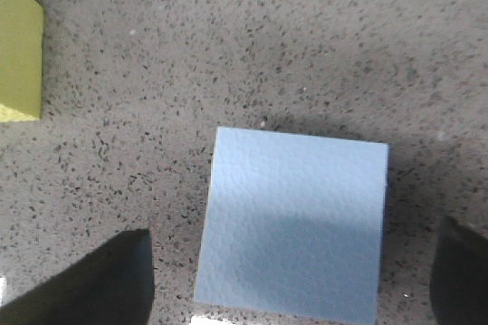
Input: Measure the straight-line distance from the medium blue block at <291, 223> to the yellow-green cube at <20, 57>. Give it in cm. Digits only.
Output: 16.1
